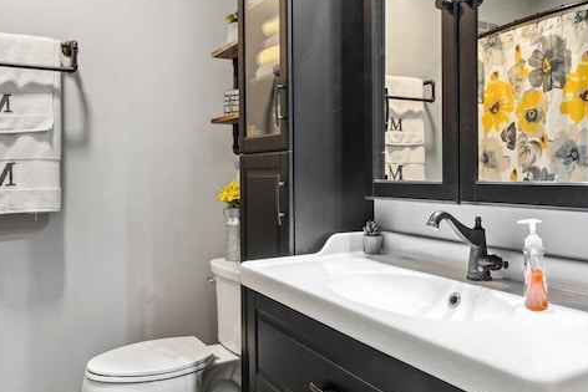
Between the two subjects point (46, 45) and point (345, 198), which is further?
point (46, 45)

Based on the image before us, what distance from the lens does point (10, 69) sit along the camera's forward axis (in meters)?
2.06

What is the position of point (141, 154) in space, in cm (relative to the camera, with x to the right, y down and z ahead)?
(-69, -19, 240)

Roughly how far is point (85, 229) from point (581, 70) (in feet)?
6.53

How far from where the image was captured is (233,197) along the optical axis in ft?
7.21

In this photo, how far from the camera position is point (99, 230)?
232 centimetres

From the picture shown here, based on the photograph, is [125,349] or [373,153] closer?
[373,153]

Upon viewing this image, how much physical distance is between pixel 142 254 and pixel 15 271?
0.50 m

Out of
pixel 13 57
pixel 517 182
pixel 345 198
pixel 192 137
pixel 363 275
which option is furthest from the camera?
pixel 192 137

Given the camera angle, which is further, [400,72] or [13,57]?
[13,57]

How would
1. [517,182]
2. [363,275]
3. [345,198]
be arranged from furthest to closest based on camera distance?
[345,198] → [363,275] → [517,182]

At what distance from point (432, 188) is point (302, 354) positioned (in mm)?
529

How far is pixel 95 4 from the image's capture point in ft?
7.56

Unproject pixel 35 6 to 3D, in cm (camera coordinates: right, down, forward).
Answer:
(-106, -78, 220)

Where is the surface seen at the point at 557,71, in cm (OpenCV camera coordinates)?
(55, -26, 106)

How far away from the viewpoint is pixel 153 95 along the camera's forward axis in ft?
7.94

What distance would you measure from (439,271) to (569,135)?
47 centimetres

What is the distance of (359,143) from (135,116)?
1.18m

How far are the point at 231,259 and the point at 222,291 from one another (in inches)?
5.3

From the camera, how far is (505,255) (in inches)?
49.8

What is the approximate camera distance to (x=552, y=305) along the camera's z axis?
0.98 metres

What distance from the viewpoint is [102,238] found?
2334mm

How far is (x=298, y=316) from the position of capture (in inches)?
47.8
